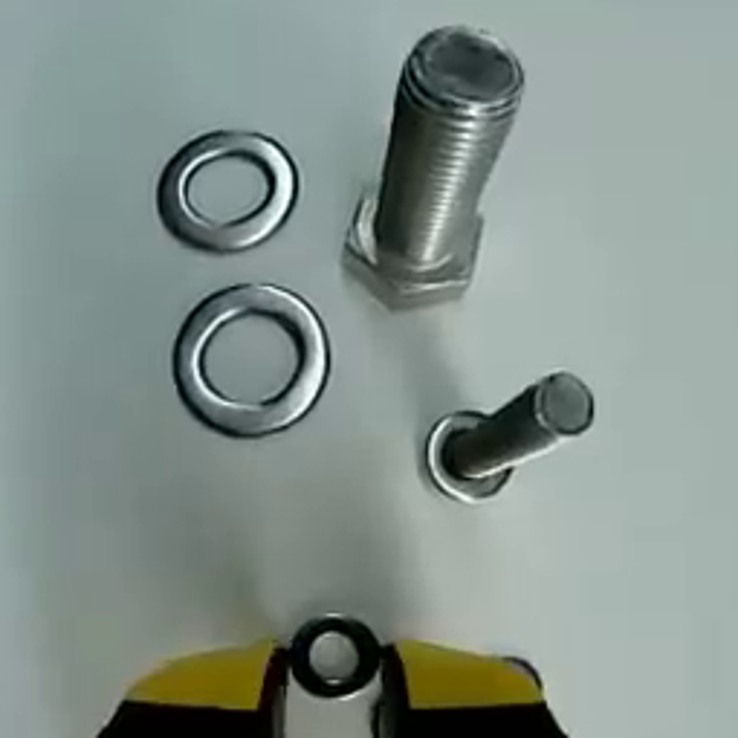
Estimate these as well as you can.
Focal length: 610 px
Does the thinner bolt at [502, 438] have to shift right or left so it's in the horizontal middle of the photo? Left.
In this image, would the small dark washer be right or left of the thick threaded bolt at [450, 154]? Left.
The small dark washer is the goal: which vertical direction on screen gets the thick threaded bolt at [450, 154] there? Down.
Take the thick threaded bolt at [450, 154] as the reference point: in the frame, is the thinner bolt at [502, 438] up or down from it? Down.
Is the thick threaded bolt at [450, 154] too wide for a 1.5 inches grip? No.
